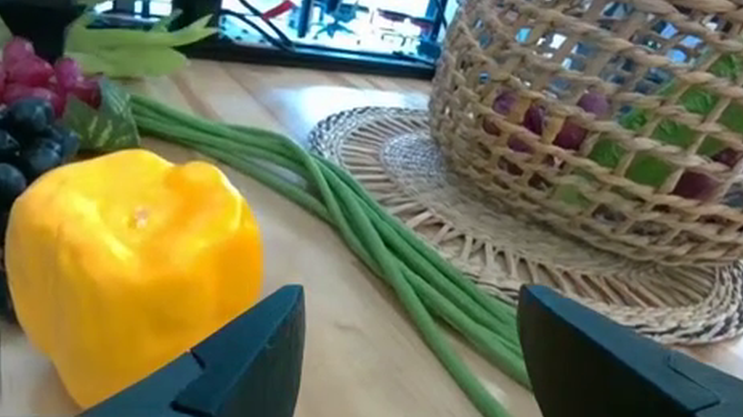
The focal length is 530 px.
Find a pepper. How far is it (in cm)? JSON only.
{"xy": [133, 257], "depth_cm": 15.0}
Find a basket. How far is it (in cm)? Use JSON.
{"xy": [658, 106], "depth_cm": 27.3}
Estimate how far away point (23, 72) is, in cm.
31.4
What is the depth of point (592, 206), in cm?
32.3
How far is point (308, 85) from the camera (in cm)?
60.9
